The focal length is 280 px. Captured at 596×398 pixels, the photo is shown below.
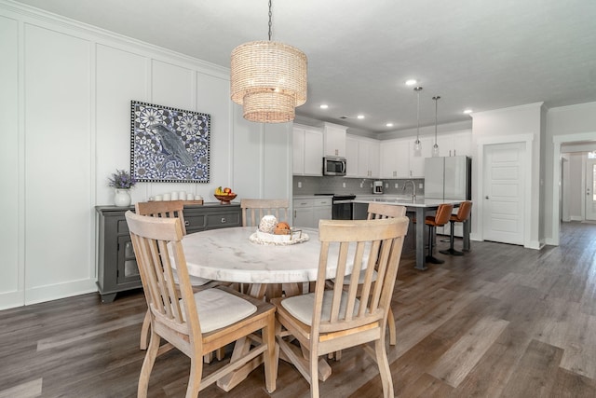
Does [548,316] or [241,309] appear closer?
[241,309]

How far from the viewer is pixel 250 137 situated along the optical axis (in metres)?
3.98

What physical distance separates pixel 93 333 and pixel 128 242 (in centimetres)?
86

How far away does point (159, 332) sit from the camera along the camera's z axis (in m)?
1.36

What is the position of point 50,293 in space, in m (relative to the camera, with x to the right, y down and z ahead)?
(-2.30, 0.88, 2.65)

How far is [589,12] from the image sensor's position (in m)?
2.41

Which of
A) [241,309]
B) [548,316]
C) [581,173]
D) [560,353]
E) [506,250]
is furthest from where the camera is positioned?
[581,173]

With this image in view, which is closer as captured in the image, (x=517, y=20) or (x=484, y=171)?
(x=517, y=20)

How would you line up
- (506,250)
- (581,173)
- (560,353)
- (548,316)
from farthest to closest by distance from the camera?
1. (581,173)
2. (506,250)
3. (548,316)
4. (560,353)

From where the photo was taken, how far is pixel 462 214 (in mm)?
4449

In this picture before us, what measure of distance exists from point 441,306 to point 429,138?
201 inches

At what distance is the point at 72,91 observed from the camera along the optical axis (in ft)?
8.91

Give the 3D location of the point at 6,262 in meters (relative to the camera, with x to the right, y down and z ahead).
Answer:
(-2.53, 0.55, 2.47)

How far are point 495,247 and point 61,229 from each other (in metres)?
6.33

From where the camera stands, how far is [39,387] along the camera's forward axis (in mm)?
1508

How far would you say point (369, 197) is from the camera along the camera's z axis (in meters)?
6.79

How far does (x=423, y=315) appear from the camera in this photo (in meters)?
2.45

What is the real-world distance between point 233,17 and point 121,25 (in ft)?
3.67

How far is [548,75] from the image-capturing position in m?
3.73

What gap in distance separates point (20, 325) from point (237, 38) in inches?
122

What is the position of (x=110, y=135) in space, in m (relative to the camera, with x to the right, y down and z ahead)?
(-1.93, -0.65, 2.92)

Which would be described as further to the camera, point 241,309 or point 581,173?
point 581,173

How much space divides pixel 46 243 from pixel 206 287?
184cm
